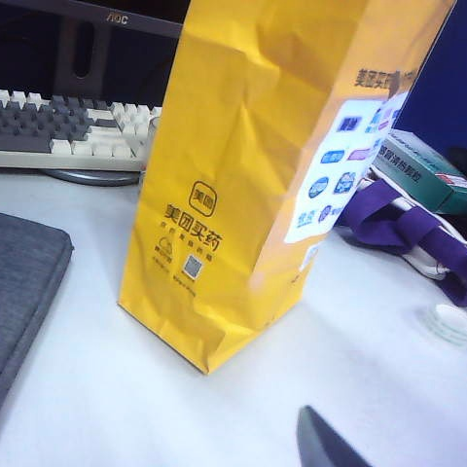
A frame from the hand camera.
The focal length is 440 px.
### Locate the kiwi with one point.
Not in view.

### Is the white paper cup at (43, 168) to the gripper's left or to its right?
White paper cup not visible.

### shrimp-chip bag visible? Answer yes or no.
No.

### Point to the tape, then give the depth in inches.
(449, 322), 16.9 in

